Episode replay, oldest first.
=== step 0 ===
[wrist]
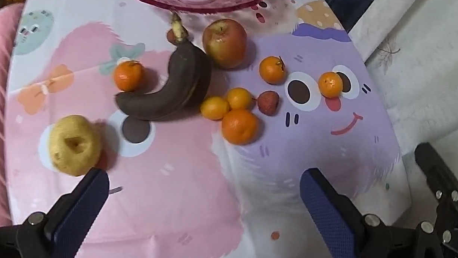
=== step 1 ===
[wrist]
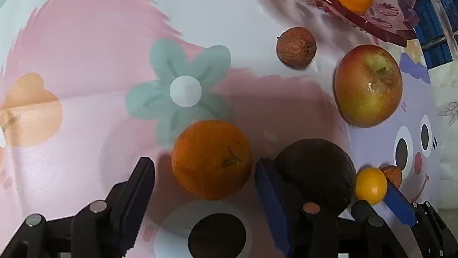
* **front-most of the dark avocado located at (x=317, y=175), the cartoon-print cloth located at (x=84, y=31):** the dark avocado
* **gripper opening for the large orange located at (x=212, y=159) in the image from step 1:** 1.7 inches
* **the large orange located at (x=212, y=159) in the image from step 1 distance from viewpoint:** 4.3 inches
